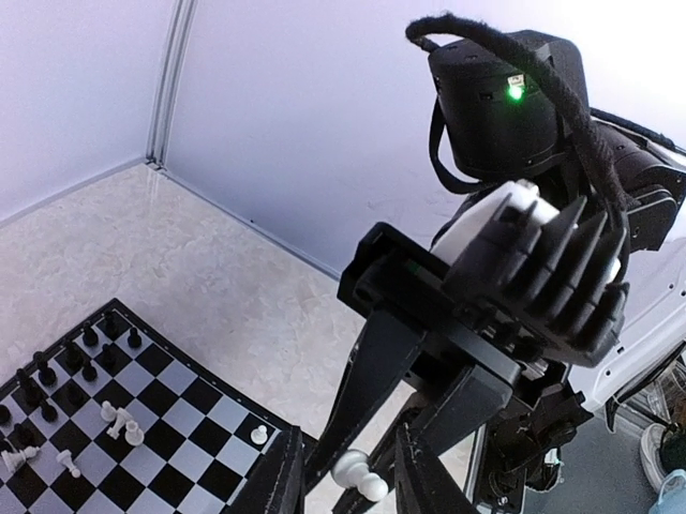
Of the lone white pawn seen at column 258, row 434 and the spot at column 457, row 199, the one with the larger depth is the spot at column 457, row 199.
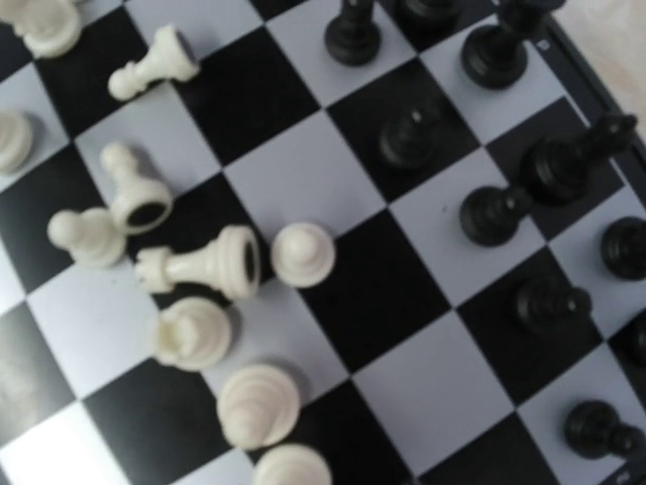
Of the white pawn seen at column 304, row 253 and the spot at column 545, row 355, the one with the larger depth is the spot at column 545, row 355.
